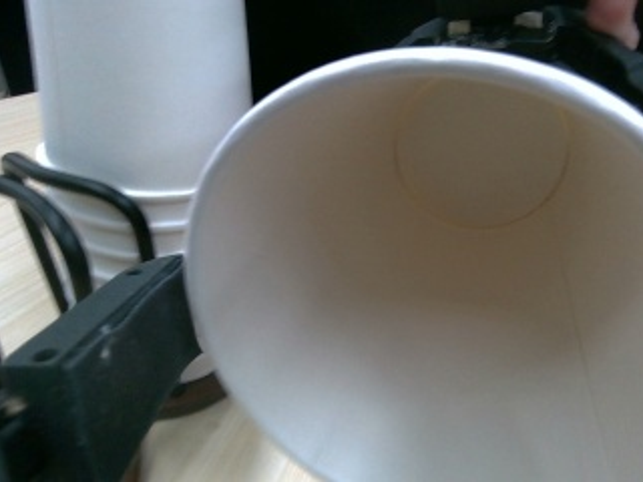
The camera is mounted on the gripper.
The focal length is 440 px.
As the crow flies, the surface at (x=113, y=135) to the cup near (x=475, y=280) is 5 inches.
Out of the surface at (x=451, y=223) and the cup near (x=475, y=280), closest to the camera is the cup near (x=475, y=280).
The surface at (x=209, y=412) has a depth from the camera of 9 inches.
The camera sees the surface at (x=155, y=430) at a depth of 9 inches.
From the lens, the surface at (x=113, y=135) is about 6 inches away.
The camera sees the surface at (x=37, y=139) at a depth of 19 inches.
